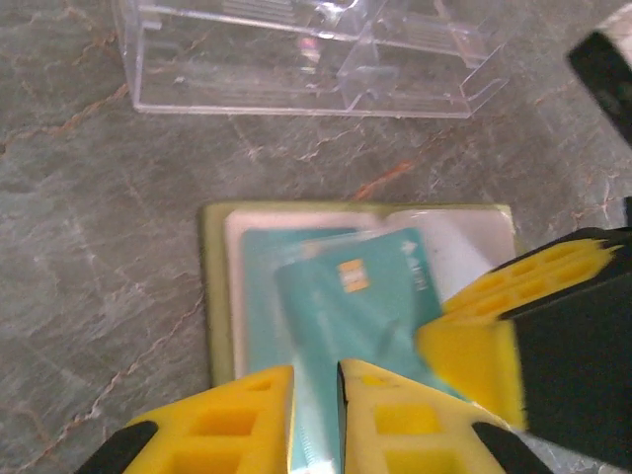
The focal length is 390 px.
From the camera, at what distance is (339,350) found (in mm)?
143

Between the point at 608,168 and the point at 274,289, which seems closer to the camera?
the point at 274,289

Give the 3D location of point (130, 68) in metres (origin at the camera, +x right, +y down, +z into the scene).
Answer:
(-0.069, -0.065, 0.148)

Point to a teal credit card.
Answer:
[360, 296]

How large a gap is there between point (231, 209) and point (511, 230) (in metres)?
0.171

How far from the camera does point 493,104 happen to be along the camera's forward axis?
26.4 centimetres

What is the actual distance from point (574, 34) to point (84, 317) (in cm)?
45.4

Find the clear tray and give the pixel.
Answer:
[295, 59]

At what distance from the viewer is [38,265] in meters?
0.118

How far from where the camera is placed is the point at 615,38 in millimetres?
103

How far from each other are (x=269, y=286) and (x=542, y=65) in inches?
12.23

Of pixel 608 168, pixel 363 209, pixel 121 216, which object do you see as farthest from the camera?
pixel 608 168

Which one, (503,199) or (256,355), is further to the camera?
(503,199)

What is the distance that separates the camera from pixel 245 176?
0.525 feet

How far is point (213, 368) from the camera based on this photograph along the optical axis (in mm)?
132

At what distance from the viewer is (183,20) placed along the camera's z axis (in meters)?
0.164

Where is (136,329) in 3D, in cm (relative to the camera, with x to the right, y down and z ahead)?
(-5.7, 3.0, 12.6)

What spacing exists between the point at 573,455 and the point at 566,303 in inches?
6.64

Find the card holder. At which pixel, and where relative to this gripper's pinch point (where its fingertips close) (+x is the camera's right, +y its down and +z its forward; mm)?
[209,296], offset (-37, -14, 45)

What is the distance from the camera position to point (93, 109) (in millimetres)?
138
